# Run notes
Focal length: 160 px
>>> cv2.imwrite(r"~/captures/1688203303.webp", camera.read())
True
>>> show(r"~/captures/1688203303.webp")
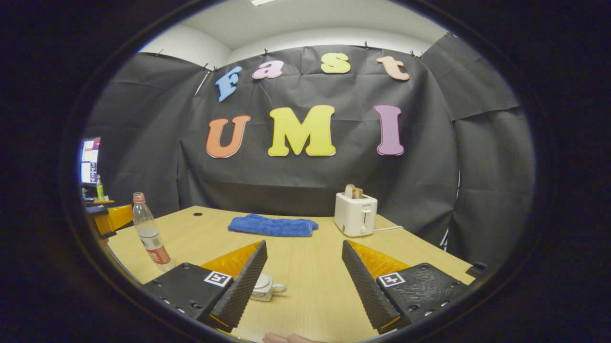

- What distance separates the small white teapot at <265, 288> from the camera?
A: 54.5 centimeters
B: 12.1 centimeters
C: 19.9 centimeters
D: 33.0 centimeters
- C: 19.9 centimeters
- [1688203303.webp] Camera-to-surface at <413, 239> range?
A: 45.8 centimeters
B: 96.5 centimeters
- A: 45.8 centimeters
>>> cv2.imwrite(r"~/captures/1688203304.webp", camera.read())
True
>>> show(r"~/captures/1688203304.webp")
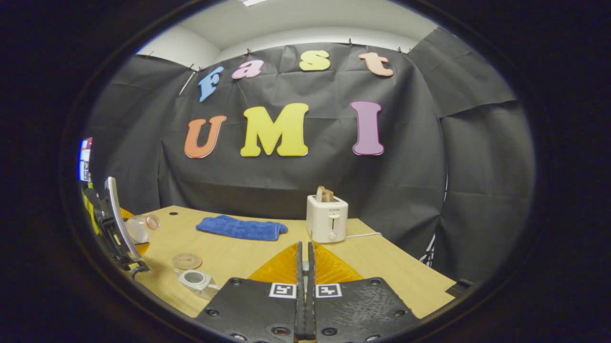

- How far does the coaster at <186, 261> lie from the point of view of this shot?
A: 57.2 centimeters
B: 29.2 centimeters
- B: 29.2 centimeters
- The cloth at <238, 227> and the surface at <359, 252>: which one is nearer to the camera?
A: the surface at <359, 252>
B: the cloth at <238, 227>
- A: the surface at <359, 252>
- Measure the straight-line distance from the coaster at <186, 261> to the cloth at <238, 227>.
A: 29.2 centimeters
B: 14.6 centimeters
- A: 29.2 centimeters
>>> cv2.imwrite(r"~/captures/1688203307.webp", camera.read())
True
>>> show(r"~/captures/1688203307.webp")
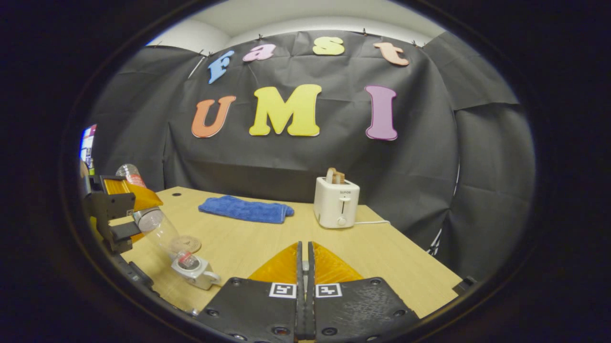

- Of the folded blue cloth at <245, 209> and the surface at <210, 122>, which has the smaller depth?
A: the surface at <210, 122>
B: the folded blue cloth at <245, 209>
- B: the folded blue cloth at <245, 209>
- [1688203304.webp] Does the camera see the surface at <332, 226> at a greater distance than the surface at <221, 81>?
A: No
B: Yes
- A: No
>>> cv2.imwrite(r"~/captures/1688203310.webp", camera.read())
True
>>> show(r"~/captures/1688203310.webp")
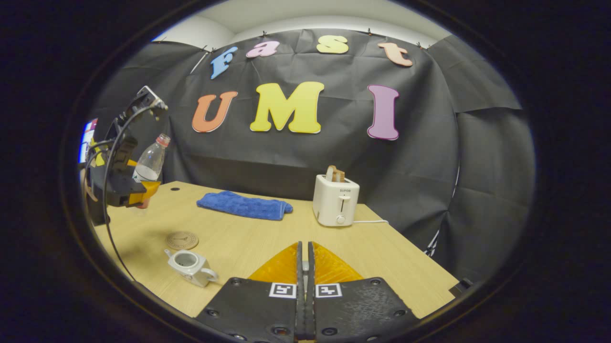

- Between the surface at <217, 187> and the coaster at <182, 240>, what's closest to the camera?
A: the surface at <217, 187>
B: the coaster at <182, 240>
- B: the coaster at <182, 240>
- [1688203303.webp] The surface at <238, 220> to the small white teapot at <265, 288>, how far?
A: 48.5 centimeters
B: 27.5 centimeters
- A: 48.5 centimeters
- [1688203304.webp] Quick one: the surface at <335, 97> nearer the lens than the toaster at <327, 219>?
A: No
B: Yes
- A: No
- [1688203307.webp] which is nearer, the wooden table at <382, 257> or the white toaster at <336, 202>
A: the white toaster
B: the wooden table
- B: the wooden table
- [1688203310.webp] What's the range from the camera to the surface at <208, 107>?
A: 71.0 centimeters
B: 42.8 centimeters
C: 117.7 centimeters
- A: 71.0 centimeters
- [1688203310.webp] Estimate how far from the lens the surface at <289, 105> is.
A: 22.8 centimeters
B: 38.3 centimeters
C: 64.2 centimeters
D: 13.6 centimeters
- C: 64.2 centimeters
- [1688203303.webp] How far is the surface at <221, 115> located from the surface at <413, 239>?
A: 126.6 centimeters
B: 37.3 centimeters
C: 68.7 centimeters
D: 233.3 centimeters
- A: 126.6 centimeters
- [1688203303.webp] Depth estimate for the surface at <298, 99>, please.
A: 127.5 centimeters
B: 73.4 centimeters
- B: 73.4 centimeters
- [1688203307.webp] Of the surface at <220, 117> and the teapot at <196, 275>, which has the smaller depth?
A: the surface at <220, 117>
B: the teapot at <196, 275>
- B: the teapot at <196, 275>
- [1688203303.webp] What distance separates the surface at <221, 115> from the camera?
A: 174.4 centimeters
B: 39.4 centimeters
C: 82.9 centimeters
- C: 82.9 centimeters
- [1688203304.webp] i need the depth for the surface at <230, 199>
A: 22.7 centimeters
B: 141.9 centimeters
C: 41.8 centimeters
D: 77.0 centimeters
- D: 77.0 centimeters
